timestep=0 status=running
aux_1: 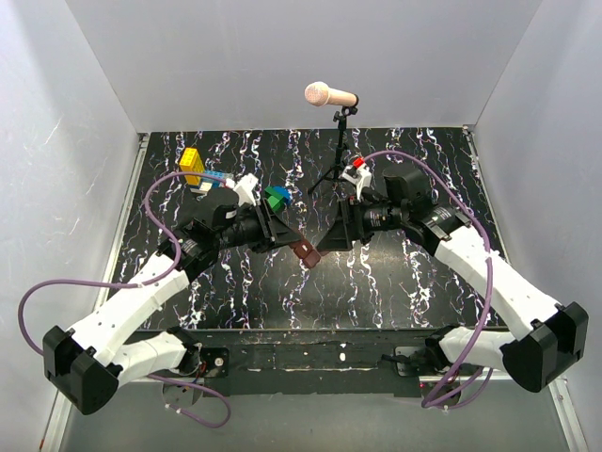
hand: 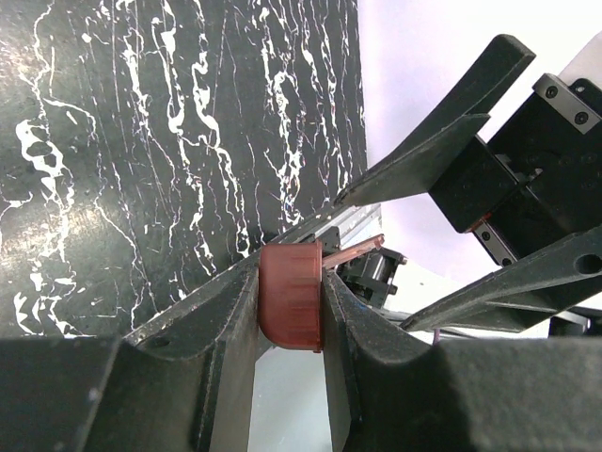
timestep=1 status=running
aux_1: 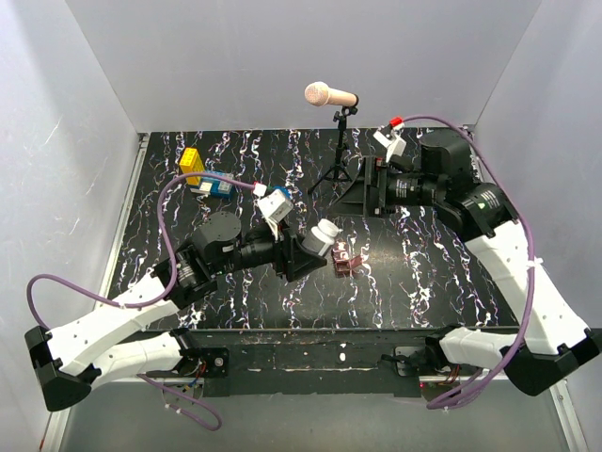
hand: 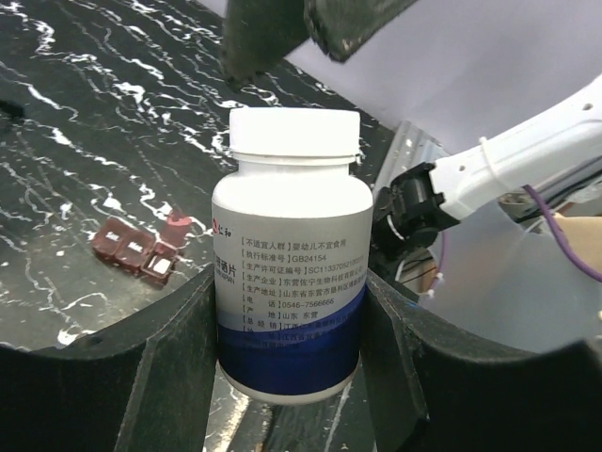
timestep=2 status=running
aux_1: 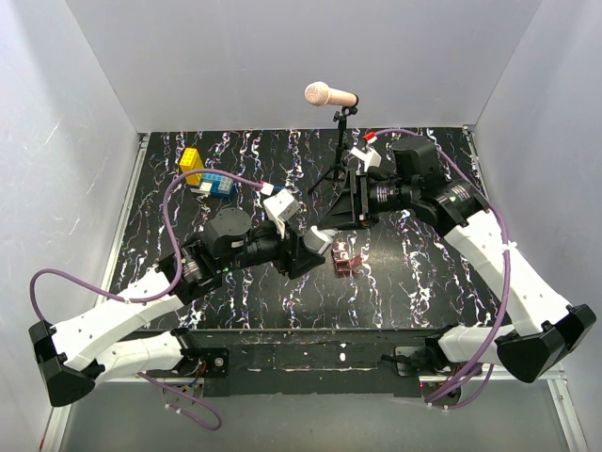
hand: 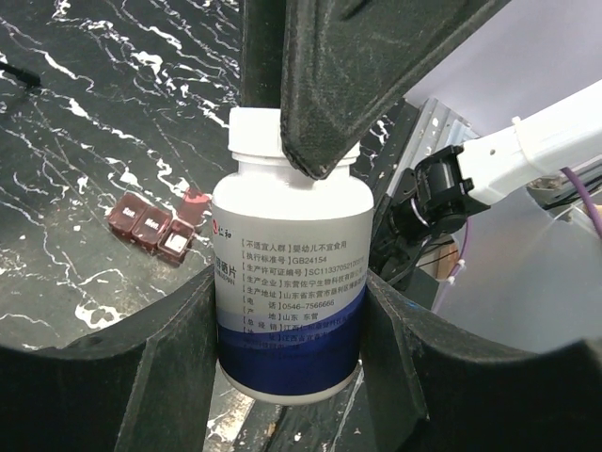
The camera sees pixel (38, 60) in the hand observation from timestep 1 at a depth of 19 inches.
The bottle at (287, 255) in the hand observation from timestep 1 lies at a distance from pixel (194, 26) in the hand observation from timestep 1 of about 26 inches.
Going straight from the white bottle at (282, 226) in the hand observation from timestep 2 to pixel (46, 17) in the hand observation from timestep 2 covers 22 inches.
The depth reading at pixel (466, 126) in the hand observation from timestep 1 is 27 inches.
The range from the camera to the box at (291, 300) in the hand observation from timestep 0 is 5 inches.
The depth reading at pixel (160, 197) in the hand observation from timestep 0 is 14 inches.
